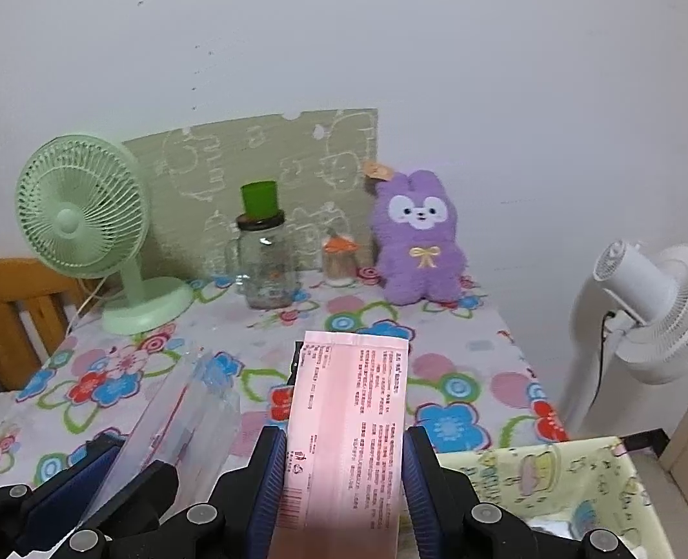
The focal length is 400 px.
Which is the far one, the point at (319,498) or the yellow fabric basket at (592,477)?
yellow fabric basket at (592,477)
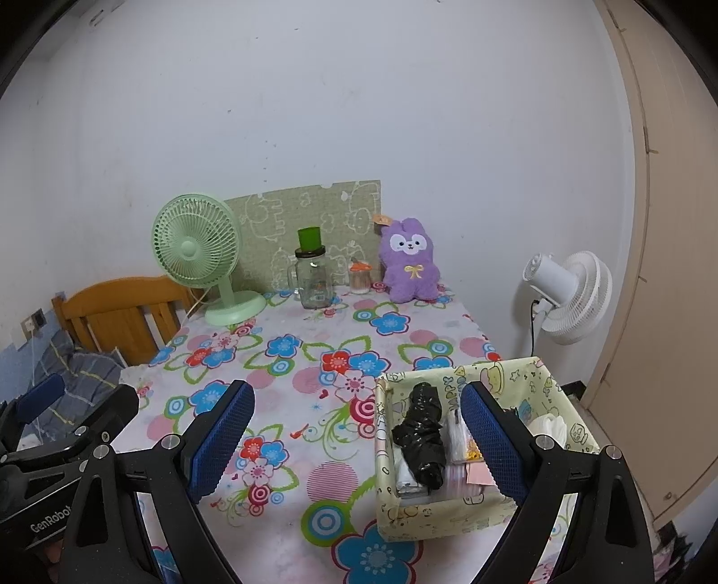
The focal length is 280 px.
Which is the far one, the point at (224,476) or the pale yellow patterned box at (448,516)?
point at (224,476)
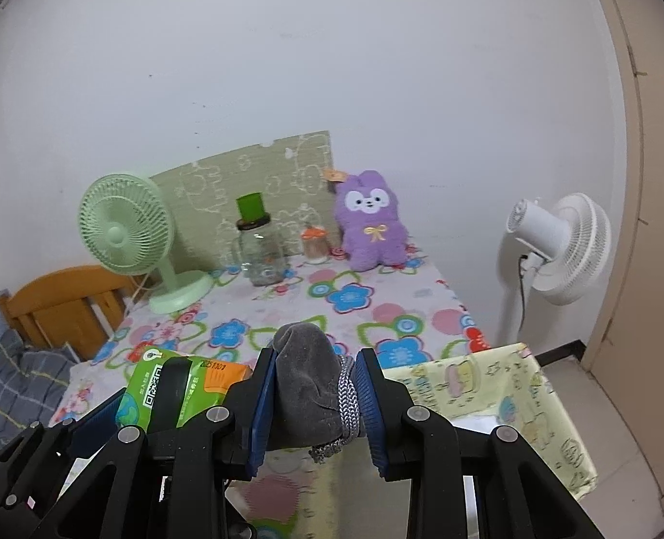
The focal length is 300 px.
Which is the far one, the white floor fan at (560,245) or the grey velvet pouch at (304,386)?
white floor fan
